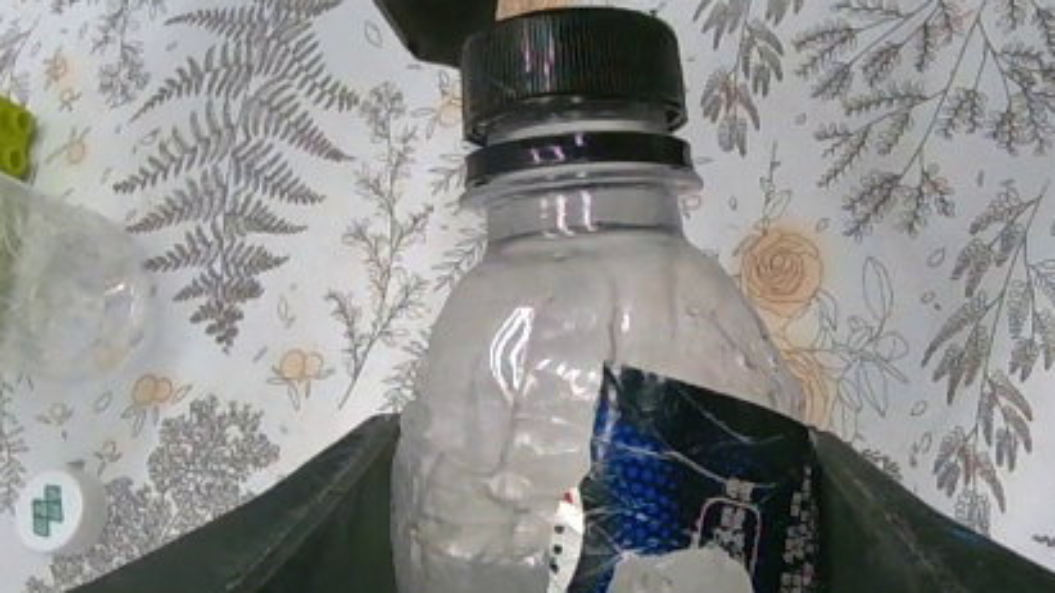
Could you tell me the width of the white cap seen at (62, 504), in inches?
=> 1.3
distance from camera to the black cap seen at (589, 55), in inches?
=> 4.8
